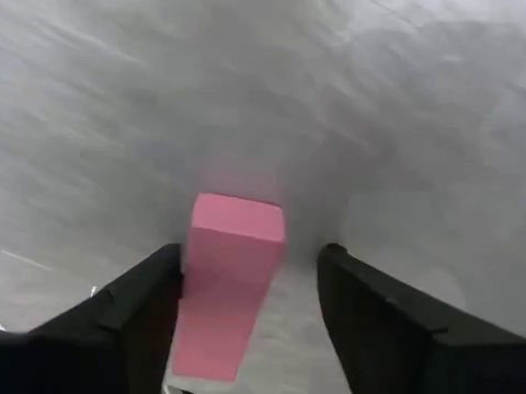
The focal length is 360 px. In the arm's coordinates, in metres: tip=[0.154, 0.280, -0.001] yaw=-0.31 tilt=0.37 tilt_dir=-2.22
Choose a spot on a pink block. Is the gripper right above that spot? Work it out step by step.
Pink block: at (236, 233)
Where the gripper would land: (253, 257)
Offset right in the image: about -0.005 m
Offset up in the image: about 0.026 m
Image right, in the arm's axes = (cos(yaw), sin(yaw)) = (cos(-0.31), sin(-0.31)) = (0.952, -0.305)
Image up, in the arm's axes = (-sin(yaw), cos(yaw)) = (0.305, 0.952)
Move = offset right * image right + offset up * image up = -0.005 * (0.952, -0.305) + 0.026 * (0.305, 0.952) = (0.003, 0.026) m
New position = tip + move = (0.154, 0.280) + (0.003, 0.026) = (0.157, 0.306) m
Length of the move = sqrt(0.003^2 + 0.026^2) = 0.026 m
Lined up (within 0.02 m)? 0.026 >= 0.02, so no
